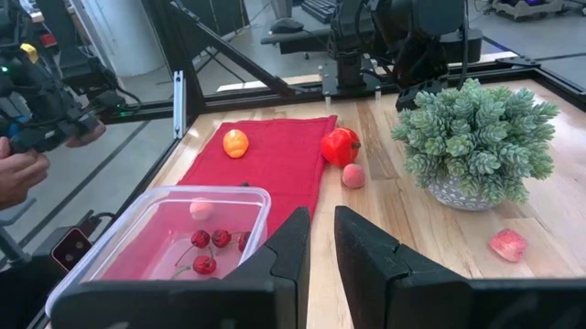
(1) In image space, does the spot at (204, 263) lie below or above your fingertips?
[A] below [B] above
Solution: A
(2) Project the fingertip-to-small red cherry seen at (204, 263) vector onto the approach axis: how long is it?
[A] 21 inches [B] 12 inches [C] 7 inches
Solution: C
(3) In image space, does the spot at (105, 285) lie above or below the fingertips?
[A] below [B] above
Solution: A
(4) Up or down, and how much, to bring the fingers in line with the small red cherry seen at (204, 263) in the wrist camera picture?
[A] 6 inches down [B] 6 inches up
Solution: A
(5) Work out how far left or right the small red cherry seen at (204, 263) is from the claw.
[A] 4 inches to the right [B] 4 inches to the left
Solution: B
